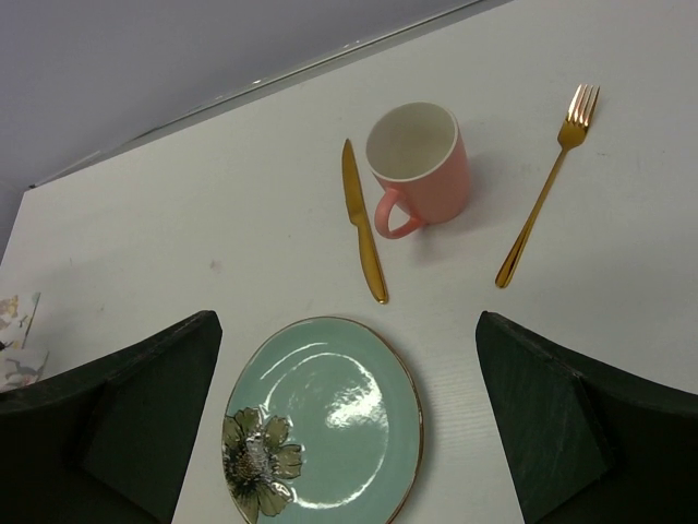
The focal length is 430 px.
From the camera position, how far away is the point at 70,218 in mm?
709

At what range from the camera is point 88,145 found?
2.546 feet

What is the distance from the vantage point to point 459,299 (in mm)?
390

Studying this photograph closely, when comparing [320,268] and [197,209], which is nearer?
[320,268]

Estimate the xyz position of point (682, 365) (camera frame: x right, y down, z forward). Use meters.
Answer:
(0.241, 0.075, 0.304)

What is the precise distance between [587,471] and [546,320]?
0.981ft

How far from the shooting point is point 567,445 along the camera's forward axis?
0.087 m

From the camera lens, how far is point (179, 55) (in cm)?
60.9

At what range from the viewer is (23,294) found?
26.76 inches

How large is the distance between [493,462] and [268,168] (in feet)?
1.364

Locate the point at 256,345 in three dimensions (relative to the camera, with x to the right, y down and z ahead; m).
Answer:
(-0.094, 0.091, 0.460)

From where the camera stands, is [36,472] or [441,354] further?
[441,354]

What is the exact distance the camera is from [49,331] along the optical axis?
24.08 inches

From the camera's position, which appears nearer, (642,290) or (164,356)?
(164,356)

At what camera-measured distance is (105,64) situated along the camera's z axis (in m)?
0.620

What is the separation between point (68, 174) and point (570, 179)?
0.839 metres

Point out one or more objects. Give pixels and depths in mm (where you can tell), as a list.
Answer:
- gold fork [542, 202]: 393 mm
- gold knife [363, 224]: 462 mm
- pink mug [420, 164]

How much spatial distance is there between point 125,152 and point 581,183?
0.684 metres
